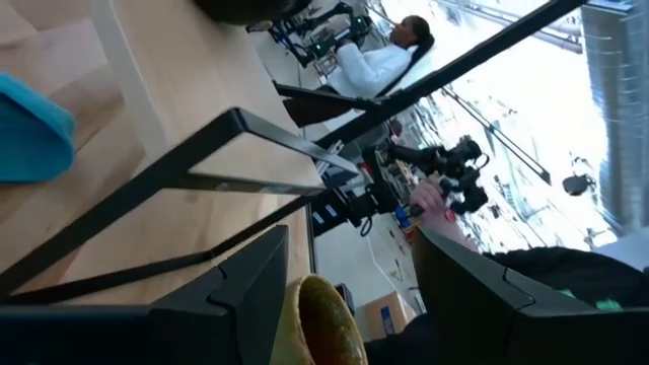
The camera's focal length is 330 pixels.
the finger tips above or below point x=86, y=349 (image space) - above
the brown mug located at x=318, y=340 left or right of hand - left
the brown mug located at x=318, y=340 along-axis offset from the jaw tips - 5.3 inches
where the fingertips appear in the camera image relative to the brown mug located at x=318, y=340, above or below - above
